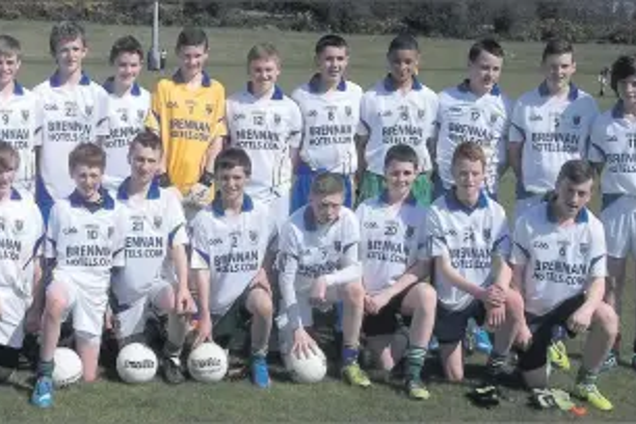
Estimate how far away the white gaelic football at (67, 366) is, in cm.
583.6
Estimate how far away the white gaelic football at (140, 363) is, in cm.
597.7
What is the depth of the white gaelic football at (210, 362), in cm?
598.0
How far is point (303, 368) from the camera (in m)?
6.008
